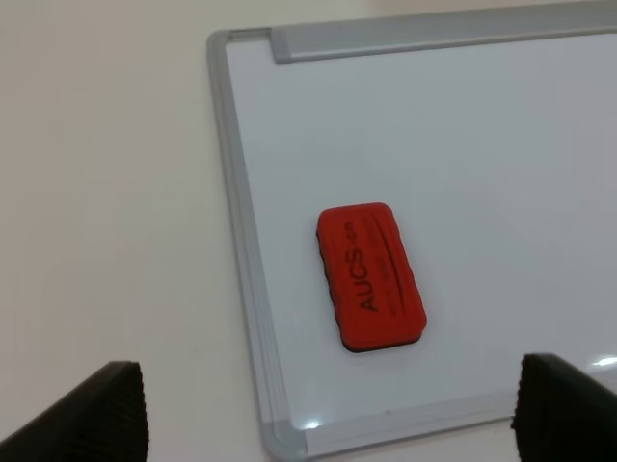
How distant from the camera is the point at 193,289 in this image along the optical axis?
412 millimetres

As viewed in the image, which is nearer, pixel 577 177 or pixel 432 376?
pixel 432 376

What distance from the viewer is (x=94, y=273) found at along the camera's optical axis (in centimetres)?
41.3

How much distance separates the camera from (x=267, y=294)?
41.3 centimetres

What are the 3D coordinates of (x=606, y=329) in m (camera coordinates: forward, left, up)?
(0.417, -0.211, -0.071)

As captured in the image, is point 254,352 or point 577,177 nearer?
point 254,352

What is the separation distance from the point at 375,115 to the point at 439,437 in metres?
0.273

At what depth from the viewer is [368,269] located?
41.0 centimetres

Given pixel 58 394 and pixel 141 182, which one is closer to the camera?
pixel 58 394

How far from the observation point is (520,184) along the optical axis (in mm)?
483

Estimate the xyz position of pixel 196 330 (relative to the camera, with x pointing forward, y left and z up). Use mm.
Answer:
(395, 75, -69)

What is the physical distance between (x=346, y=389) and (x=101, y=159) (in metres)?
0.262

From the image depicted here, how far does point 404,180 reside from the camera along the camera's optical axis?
477 millimetres

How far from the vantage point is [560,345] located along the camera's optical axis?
407 mm

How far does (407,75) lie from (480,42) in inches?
3.59

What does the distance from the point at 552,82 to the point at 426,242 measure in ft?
0.740

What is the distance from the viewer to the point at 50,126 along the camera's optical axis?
0.483 m

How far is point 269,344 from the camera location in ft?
1.287

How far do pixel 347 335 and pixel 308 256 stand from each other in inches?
2.84

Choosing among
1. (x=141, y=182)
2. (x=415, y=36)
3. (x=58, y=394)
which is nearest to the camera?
(x=58, y=394)

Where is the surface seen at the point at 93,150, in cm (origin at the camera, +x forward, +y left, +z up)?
(47.3, 17.1, 6.2)

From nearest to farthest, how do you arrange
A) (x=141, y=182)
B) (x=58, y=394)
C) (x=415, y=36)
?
1. (x=58, y=394)
2. (x=141, y=182)
3. (x=415, y=36)

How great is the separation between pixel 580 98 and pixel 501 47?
0.089 m
